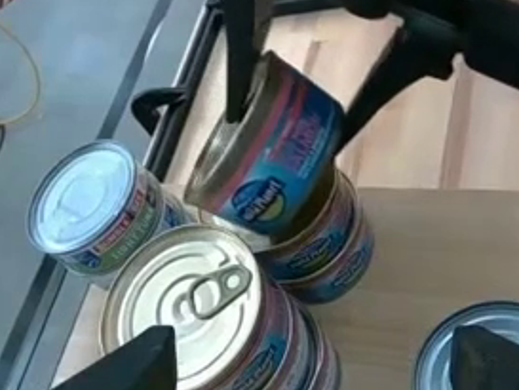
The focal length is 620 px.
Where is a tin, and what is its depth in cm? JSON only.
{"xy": [265, 162], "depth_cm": 28.4}
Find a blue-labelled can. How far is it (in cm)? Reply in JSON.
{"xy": [320, 288], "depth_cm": 37.1}
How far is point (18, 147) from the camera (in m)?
2.358
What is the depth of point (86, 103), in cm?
230.9
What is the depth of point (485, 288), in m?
0.347
